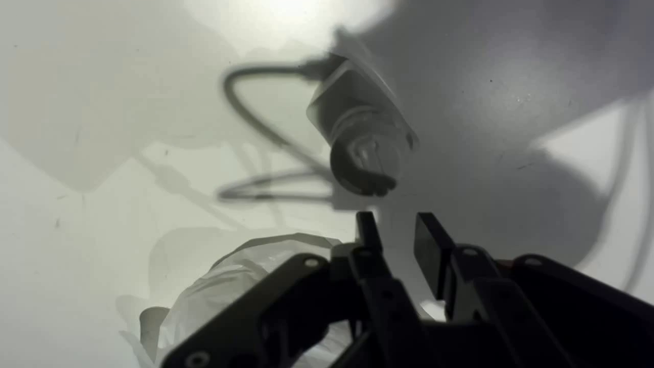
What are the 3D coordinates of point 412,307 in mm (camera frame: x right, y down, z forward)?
(21, 30, 93)

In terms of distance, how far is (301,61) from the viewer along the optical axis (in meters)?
0.240

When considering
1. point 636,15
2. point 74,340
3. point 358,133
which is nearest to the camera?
point 358,133

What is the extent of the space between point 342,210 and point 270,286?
7.12 inches

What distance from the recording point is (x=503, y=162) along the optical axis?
26.4 cm

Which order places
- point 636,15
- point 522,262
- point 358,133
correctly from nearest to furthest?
point 522,262
point 358,133
point 636,15

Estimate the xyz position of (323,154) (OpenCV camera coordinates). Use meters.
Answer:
(-0.004, -0.023, 0.268)

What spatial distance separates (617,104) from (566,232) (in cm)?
9.8

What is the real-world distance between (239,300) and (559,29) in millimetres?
240

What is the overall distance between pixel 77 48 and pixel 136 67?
3.8cm

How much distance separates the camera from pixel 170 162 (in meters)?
0.276

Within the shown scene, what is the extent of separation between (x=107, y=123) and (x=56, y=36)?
0.060 m

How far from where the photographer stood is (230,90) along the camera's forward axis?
0.251m

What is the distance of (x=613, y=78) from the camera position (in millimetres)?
237

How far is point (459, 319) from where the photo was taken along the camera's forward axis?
0.116 m

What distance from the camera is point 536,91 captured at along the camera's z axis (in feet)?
0.794

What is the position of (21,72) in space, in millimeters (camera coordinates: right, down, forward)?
(-207, -77, 252)

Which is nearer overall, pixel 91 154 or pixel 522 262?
pixel 522 262

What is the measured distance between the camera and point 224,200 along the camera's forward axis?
0.942ft

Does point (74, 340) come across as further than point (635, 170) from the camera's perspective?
Yes

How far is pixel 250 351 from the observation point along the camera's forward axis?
85 mm

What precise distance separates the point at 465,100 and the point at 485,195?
2.90 inches

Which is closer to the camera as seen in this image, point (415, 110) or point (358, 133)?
point (358, 133)
